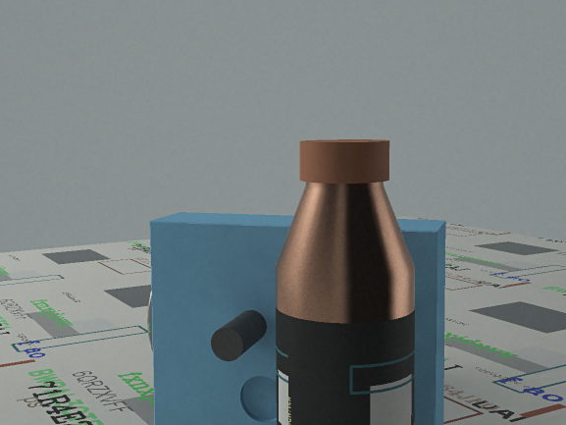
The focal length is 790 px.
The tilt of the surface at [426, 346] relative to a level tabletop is 90 degrees.
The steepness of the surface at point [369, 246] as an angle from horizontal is 69 degrees.
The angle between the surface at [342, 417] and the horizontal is 90 degrees.
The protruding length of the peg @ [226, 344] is 29 mm.
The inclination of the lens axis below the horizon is 7 degrees.
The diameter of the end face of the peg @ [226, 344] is 13 mm.
